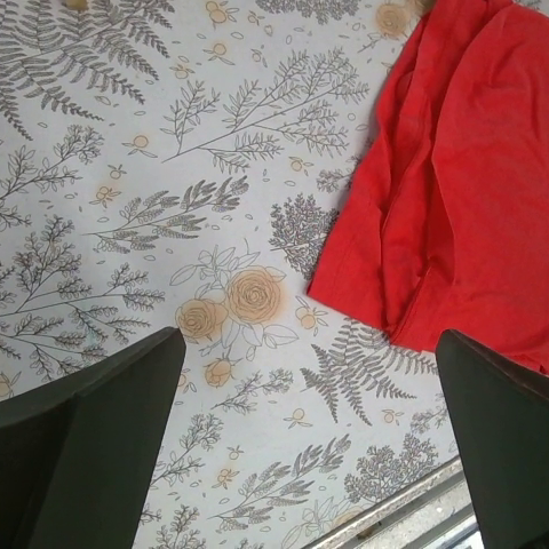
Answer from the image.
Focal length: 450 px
Compared with the jaws, the red cloth at pixel [468, 229] is off to the right.
The gripper's remaining advance to be level with the red cloth at pixel [468, 229] is 0.172 m.
